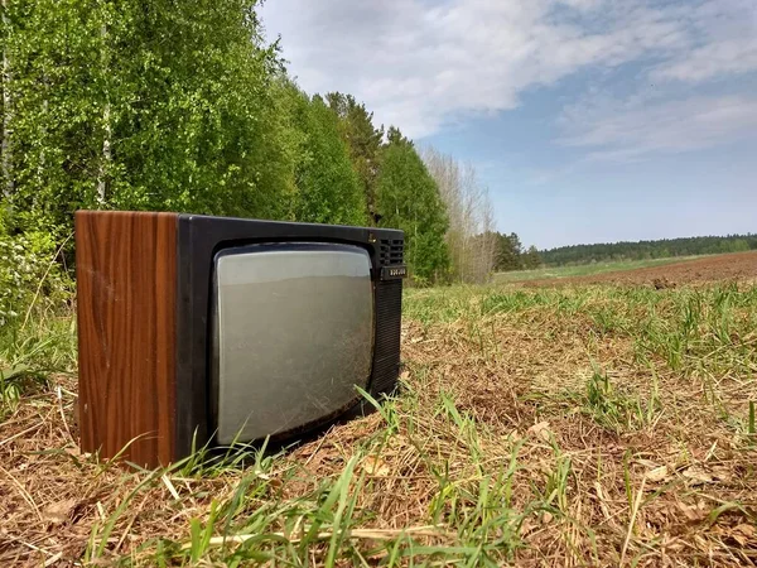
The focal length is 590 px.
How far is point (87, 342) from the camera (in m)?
1.234
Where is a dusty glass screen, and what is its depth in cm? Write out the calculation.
Position in the image: (289, 336)
Edges: (246, 439), (327, 245)
Apparent size = √((327 - 246)² + (439 - 245)²) = 210 px
Physical size ≈ 47.3 cm
Depth = focal length × physical size / apparent size = 590 × 47.3 / 210 = 132.9 cm
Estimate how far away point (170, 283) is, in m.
1.151
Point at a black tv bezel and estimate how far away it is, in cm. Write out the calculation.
Position in the image: (199, 303)
Edges: (174, 442), (300, 225)
Apparent size = √((300 - 174)² + (442 - 225)²) = 251 px
Physical size ≈ 50.3 cm
Depth = focal length × physical size / apparent size = 590 × 50.3 / 251 = 118.2 cm
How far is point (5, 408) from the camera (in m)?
1.499
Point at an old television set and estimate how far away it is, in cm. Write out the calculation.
Position in the image: (227, 330)
Edges: (78, 347), (399, 307)
Apparent size = √((399 - 78)² + (347 - 307)²) = 323 px
Physical size ≈ 67.6 cm
Depth = focal length × physical size / apparent size = 590 × 67.6 / 323 = 123.5 cm
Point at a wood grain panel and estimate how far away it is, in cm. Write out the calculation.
Position in the image: (126, 335)
Edges: (124, 213), (131, 461)
Apparent size = √((131 - 124)² + (461 - 213)²) = 248 px
Physical size ≈ 50.5 cm
Depth = focal length × physical size / apparent size = 590 × 50.5 / 248 = 120.1 cm
